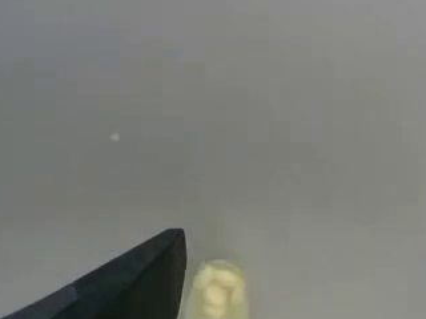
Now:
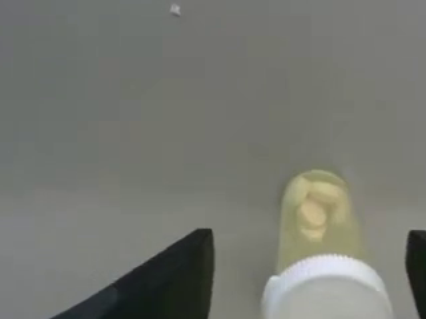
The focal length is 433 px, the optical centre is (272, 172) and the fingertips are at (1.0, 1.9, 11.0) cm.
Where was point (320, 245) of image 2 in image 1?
out of view
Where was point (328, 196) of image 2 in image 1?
[228, 281]
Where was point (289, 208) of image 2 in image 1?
[197, 289]
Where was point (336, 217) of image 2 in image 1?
[233, 297]
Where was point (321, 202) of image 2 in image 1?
[223, 286]
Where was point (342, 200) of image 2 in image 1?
[239, 284]
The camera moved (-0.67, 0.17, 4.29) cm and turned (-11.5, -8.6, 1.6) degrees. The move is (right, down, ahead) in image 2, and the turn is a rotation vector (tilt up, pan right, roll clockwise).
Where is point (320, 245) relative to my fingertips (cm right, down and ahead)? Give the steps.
In image 1: out of view, so can't triangulate
Depth ≈ 10.8 cm
Right of the camera = (x − centre x) × depth ÷ focal length = (320 − 272) × 10.8 ÷ 433 = 1.2 cm
Down from the camera = (y − centre y) × depth ÷ focal length = (245 − 172) × 10.8 ÷ 433 = 1.8 cm
From the fingertips = (right, down, depth) − fingertips = (1.2, 1.8, 10.8) − (1.0, 1.9, 11.0) = (0.2, -0.1, -0.2) cm
Would the fingertips close on that exact spot? yes
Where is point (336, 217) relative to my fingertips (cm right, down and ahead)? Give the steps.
In image 1: (233, 297)
Lens distortion: small
Corrected for the turn = (233, 297) rotated by (11.5, 8.6, -1.6) degrees = (301, 207)
Parallax in x = 301 − 336 = -35 px
Pixels from centre = 301 − 272 = 29 px
Depth = (focal length × move right − pixels from centre × move ahead) ÷ parallax = (433 × (-0.67) − 29 × 4.29) ÷ (-35) = (-290.11 − 124.41) ÷ (-35) = -414.52 ÷ (-35) = 11.8 cm
Right of the camera = (x − centre x) × depth ÷ focal length = (336 − 272) × 11.8 ÷ 433 = 1.7 cm
Down from the camera = (y − centre y) × depth ÷ focal length = (217 − 172) × 11.8 ÷ 433 = 1.2 cm
From the fingertips = (right, down, depth) − fingertips = (1.7, 1.2, 11.8) − (1.0, 1.9, 11.0) = (0.7, -0.7, 0.8) cm
Would the fingertips close on that exact spot? maybe
